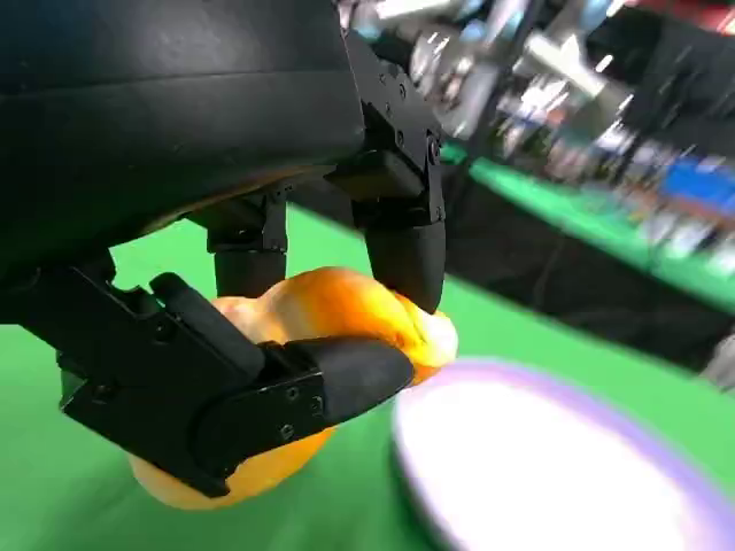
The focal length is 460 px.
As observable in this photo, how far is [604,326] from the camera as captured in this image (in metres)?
0.880

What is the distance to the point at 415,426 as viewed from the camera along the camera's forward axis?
9.39 inches

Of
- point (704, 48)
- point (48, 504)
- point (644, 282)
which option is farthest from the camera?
point (704, 48)

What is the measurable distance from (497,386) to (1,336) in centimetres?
28.3

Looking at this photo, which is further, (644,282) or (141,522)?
(644,282)

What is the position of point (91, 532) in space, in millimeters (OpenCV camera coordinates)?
(-93, 84, 147)

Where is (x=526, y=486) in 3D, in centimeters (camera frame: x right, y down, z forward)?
(8.0, 10.9, 23.4)

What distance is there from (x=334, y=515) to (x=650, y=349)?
0.872 meters

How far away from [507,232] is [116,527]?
88.0cm

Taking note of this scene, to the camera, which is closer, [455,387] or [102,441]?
[102,441]

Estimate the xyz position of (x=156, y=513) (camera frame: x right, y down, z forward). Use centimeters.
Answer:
(-7.8, 8.5, 16.0)

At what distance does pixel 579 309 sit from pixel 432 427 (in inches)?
29.49

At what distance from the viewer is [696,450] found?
1.107 ft

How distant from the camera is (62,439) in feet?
0.572

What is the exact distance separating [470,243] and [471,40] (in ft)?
3.087

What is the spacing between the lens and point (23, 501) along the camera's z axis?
149 mm

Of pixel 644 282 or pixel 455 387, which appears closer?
pixel 455 387

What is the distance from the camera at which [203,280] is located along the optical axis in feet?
1.072

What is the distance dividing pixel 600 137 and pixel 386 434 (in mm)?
1584

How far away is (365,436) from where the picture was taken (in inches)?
9.25

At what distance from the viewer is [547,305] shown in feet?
3.018

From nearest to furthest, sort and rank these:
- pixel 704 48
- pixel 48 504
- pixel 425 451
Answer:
pixel 48 504 → pixel 425 451 → pixel 704 48

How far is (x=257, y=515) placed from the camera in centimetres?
17.3
